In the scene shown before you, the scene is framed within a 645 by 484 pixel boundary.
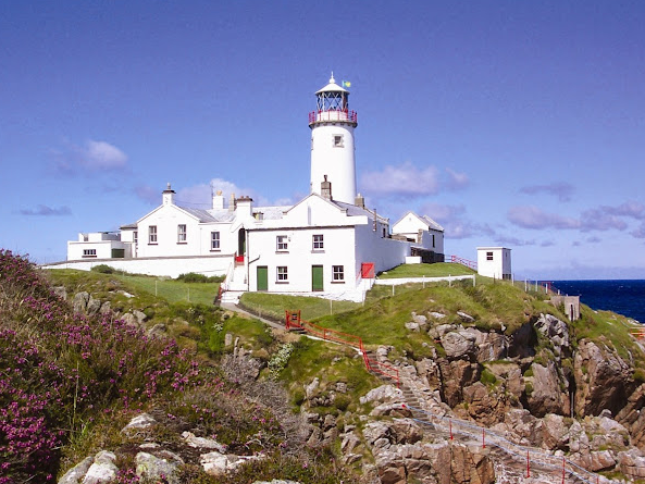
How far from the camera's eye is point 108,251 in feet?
171

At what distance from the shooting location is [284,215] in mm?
47864

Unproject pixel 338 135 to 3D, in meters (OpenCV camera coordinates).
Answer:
(1.34, -8.87, 57.91)

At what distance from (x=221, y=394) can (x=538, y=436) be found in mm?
25020

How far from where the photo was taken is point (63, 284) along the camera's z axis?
36.4 m

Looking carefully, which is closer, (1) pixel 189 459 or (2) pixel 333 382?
(1) pixel 189 459

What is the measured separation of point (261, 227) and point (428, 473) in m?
23.0

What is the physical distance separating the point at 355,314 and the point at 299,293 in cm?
683

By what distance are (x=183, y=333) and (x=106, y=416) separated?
74.7 ft

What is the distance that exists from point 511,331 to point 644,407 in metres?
11.0

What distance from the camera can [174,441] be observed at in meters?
8.42

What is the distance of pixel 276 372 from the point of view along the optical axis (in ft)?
97.1

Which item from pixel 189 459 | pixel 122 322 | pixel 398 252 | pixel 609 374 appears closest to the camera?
pixel 189 459

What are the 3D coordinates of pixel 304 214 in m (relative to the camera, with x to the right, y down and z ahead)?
(-1.25, -1.81, 46.18)

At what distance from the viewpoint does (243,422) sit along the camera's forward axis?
9.32 metres

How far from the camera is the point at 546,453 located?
1080 inches

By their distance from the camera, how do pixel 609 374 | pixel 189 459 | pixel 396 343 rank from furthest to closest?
pixel 609 374
pixel 396 343
pixel 189 459

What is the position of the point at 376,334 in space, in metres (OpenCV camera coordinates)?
(2.58, 4.40, 32.91)

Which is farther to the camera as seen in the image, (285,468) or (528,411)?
(528,411)

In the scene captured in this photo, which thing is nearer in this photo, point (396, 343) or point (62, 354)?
point (62, 354)

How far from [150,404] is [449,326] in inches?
1009

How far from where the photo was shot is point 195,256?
47.8 m

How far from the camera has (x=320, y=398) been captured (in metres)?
27.5
